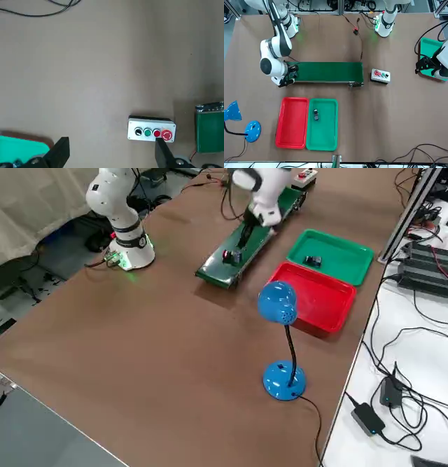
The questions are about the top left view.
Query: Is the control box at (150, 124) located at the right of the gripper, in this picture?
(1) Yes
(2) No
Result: 1
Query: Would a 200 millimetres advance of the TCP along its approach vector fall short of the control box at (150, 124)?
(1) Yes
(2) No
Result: 1
